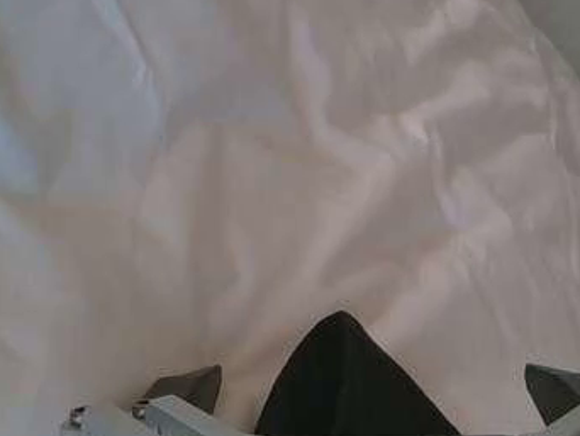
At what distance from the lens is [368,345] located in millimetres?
240

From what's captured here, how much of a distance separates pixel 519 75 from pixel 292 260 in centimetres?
64.5

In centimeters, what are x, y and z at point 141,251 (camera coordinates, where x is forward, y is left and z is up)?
(20.7, 4.5, -1.0)

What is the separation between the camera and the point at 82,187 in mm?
208

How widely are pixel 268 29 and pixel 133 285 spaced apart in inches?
7.04

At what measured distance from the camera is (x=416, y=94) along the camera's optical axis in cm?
47.7

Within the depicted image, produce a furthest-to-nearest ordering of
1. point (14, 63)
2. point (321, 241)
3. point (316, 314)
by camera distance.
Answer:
point (321, 241)
point (316, 314)
point (14, 63)

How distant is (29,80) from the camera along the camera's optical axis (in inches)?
7.64

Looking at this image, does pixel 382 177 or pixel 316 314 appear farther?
pixel 382 177

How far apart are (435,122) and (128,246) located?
0.296m

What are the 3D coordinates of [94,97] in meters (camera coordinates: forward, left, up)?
(0.216, 0.061, 0.038)

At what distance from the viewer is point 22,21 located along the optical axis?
0.191m

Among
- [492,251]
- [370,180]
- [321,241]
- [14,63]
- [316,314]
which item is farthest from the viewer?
[492,251]

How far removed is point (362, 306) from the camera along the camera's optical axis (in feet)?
0.839

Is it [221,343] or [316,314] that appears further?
[316,314]

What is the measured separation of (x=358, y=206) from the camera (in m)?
0.293

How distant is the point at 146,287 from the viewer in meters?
0.199

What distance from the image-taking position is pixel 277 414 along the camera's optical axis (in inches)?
7.89

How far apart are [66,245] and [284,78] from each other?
0.557 feet

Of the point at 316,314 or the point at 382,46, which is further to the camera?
the point at 382,46

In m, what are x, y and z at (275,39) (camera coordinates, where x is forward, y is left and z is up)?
(0.337, 0.007, 0.089)

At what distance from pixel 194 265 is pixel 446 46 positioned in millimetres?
458

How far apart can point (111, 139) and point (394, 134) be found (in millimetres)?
205
